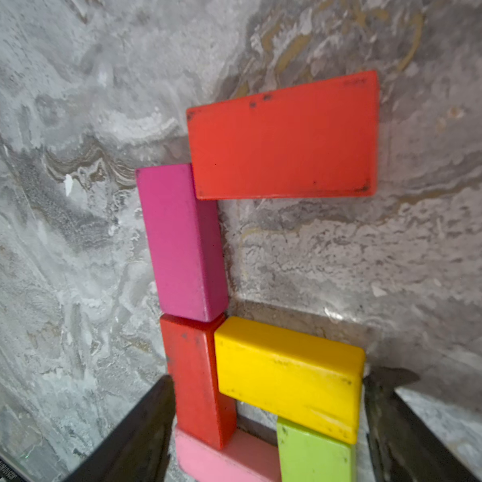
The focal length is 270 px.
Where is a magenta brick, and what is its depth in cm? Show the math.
Pixel: (181, 218)
Opposite edges: (171, 165), (200, 320)
Size in pixels = √((200 - 171)² + (320 - 165)²) = 158 px
Real size ≈ 6.0 cm
Distance from the camera = focal length × real size / size in pixels = 270 × 6.0 / 158 = 10.3 cm
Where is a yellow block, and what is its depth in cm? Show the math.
Pixel: (293, 374)
Opposite edges: (216, 361), (360, 397)
Size in pixels = √((360 - 216)² + (397 - 361)²) = 148 px
Real size ≈ 5.9 cm
Distance from the camera = focal length × real size / size in pixels = 270 × 5.9 / 148 = 10.8 cm
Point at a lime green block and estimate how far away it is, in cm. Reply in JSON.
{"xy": [315, 457], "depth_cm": 10.7}
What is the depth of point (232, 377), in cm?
11.5
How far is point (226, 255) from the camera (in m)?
0.118
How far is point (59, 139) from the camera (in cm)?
14.6
